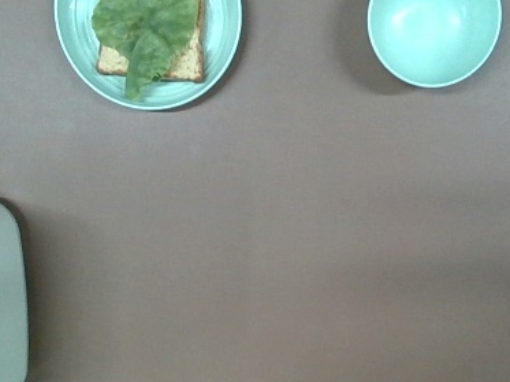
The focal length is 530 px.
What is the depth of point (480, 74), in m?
0.595
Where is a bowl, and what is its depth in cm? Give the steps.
Pixel: (436, 2)
Edge pixels: (368, 17), (501, 17)
Span in pixels = 501 - 368 = 133 px
Actual span ≈ 13.5 cm
Distance = focal length * actual span / span in pixels = 530 * 13.5 / 133 = 53.8 cm
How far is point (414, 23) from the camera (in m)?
0.575
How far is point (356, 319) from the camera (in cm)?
64.8
